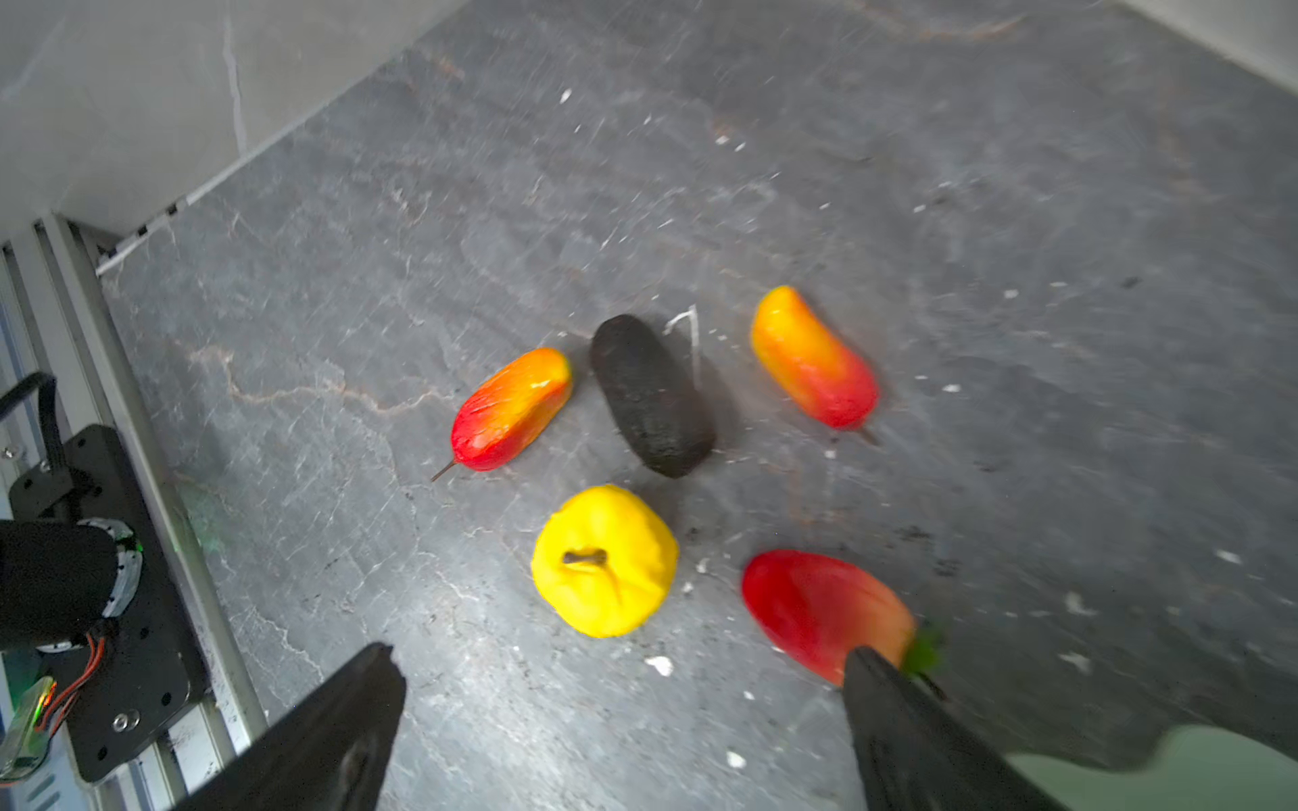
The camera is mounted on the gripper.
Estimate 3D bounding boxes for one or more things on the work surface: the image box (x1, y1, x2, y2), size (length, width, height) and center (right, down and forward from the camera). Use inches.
- red mango: [751, 286, 879, 430]; [3.0, 1.4, 1.5]; [3.3, -0.7, 9.9] in

